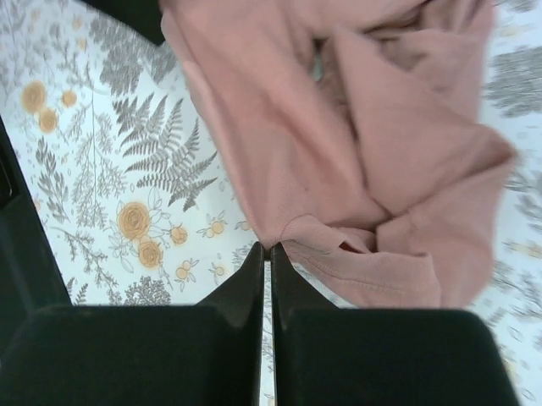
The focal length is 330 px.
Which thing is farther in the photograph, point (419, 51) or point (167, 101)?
point (167, 101)

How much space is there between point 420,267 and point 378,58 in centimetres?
14.5

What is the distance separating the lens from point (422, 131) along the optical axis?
0.747 ft

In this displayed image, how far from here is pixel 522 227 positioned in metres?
0.262

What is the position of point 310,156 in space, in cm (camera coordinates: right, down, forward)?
(2.9, -3.7, 24.6)

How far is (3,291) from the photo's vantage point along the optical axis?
1.305ft

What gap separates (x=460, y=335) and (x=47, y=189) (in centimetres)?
45.9

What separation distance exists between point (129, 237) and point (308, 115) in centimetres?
23.7

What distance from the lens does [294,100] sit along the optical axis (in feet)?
0.765

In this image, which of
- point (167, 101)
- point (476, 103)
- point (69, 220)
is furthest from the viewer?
point (69, 220)

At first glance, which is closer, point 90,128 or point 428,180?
point 428,180

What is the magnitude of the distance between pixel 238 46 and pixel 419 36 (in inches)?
4.98

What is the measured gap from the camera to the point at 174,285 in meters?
0.339

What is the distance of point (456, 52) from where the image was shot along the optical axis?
22.7 cm

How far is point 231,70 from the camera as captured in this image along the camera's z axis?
0.240 metres

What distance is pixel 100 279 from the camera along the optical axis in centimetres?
36.3

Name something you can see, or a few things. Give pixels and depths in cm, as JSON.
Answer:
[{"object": "pink t-shirt", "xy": [339, 152], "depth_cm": 24.0}]

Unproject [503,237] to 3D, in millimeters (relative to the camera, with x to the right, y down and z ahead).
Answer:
(187, 25, 266)
